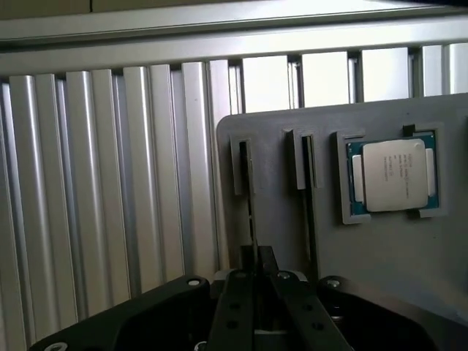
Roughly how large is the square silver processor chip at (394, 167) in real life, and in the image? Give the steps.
True size ≈ 4.3 cm
Opposite edges: (393, 140), (397, 210)
Size in the image = √((397 − 393)² + (210 − 140)²) = 70 px
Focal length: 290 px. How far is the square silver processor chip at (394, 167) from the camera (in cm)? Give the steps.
Distance from the camera = focal length × true size ÷ size in the image = 290 × 4.3 ÷ 70 = 17.8 cm
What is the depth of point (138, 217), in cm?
20.0
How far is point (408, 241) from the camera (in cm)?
19.0
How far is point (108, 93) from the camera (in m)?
0.199
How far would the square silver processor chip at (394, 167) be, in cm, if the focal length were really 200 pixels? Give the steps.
Distance from the camera = focal length × true size ÷ size in the image = 200 × 4.3 ÷ 70 = 12.3 cm
